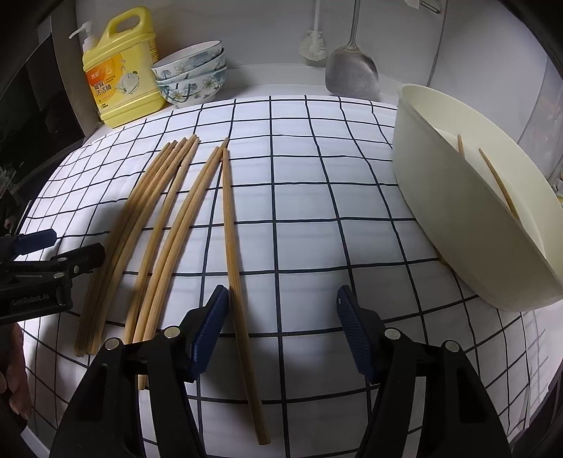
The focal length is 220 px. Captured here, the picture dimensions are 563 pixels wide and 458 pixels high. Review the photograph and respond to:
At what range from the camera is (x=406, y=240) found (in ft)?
0.48

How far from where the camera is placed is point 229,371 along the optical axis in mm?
100

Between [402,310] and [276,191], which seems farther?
[276,191]

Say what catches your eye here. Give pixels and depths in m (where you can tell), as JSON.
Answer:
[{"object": "cream basin", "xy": [457, 226], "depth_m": 0.105}, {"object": "chopsticks", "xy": [158, 218], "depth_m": 0.153}, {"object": "metal spatula", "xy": [352, 74], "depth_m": 0.252}, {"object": "brush", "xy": [313, 46]}]

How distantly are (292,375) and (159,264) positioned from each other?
11.0 centimetres

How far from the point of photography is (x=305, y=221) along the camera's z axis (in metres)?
0.15

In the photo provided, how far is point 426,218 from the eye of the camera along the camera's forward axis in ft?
0.45

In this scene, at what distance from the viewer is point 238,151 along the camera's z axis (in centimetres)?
20.0

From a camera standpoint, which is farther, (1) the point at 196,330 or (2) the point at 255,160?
(2) the point at 255,160

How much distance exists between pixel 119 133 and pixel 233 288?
0.32m

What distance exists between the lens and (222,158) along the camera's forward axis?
195 millimetres

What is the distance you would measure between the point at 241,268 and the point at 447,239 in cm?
14.3

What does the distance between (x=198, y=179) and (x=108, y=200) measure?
107 mm

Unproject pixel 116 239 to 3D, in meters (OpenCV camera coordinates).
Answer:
(-0.137, -0.001, 0.141)

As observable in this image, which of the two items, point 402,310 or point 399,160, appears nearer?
point 402,310

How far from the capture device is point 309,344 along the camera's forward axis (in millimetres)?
109

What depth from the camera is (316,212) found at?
6.25 inches

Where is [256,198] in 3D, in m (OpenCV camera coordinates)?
(-0.020, -0.032, 0.166)
